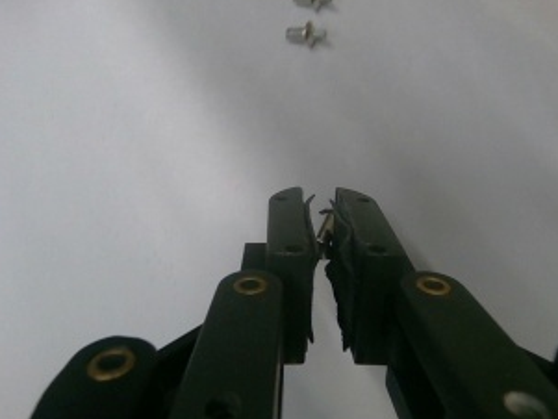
Give me the depth of the spot at pixel column 86, row 299. Use m.
0.143 metres.
Give me the depth of the screws seen at column 306, row 34. Use m.
0.170 metres.
Give me the depth of the spot at pixel column 162, row 15. Use m.
0.182 metres.
Give me the depth of the spot at pixel column 405, row 351. Use m.
0.071 metres.
Give me the depth of the spot at pixel column 201, row 247. Use m.
0.144 metres.
Give me the depth of the spot at pixel column 249, row 227. Use m.
0.145 metres.
I'd like to know which is nearer the camera: the spot at pixel column 13, row 101 or the spot at pixel column 234, row 219.
The spot at pixel column 234, row 219.
From the spot at pixel column 13, row 101, how far is the screws seen at column 306, row 34 (m)?
0.129 metres.
